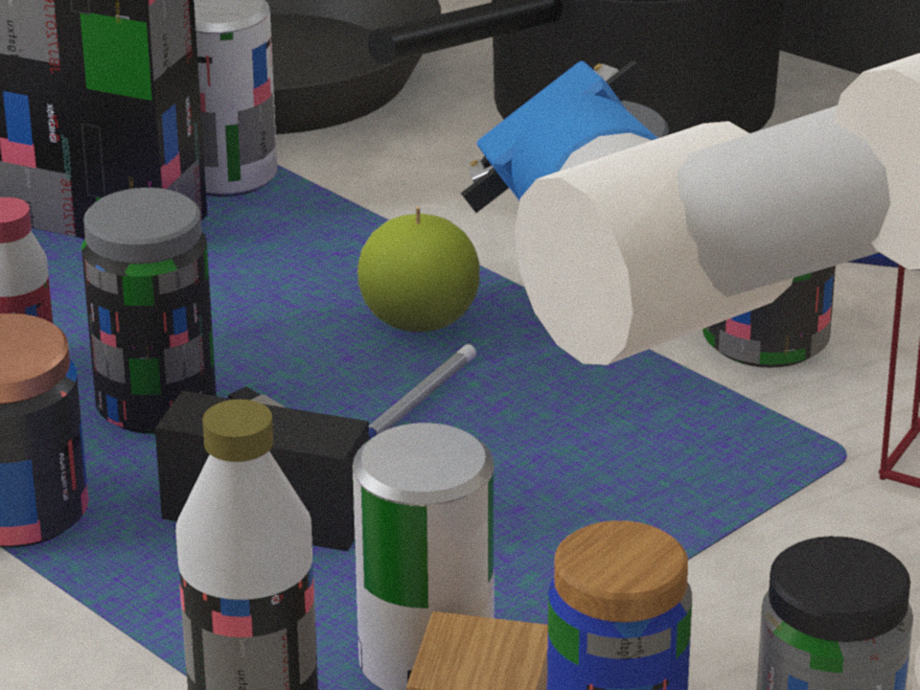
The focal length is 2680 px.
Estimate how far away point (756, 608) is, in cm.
135.6
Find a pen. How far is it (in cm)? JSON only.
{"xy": [422, 391], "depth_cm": 151.7}
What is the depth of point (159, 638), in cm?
133.6
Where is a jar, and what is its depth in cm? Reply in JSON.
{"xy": [836, 618], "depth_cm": 110.8}
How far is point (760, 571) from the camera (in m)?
1.38
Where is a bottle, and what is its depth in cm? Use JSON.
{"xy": [245, 563], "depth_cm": 116.7}
